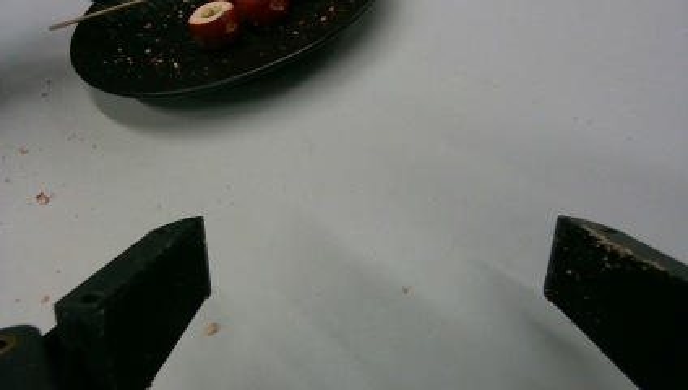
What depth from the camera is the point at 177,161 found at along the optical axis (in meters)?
0.174

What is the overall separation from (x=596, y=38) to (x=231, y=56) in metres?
0.190

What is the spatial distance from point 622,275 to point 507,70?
131 mm

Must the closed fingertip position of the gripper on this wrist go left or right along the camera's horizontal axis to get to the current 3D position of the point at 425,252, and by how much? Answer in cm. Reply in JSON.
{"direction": "right", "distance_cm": 2.0}

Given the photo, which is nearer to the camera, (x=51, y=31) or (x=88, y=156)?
(x=88, y=156)

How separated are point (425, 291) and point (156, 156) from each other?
0.147 metres

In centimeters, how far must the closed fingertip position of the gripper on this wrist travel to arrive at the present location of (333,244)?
2.7

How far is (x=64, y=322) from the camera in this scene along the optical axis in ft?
0.174

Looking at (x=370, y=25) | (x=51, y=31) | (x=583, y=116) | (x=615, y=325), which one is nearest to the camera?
(x=615, y=325)

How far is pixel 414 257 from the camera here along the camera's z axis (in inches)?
4.91

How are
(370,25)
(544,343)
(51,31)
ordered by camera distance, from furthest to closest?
(51,31), (370,25), (544,343)

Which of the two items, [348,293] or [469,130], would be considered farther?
[469,130]

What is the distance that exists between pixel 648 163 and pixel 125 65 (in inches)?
10.25

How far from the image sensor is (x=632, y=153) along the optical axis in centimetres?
13.2

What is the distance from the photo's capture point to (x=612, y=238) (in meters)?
0.070

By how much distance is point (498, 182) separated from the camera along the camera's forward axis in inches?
5.34

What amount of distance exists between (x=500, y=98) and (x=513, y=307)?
0.096 m

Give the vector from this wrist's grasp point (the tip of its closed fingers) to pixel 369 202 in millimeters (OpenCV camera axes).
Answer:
(1, -3, 29)

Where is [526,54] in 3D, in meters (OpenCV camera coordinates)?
(0.091, -0.070, 0.174)

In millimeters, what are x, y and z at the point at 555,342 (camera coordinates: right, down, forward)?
(62, 43, 102)

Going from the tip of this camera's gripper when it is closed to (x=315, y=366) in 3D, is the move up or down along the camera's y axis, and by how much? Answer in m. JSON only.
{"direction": "down", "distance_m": 0.047}

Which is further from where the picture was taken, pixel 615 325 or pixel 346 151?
pixel 346 151

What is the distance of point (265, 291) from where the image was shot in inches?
5.00

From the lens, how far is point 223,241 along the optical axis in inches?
5.62

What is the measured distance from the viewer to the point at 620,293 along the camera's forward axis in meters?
0.067

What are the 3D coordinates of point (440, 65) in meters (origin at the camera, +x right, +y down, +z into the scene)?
(0.050, -0.066, 0.181)

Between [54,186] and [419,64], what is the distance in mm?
199
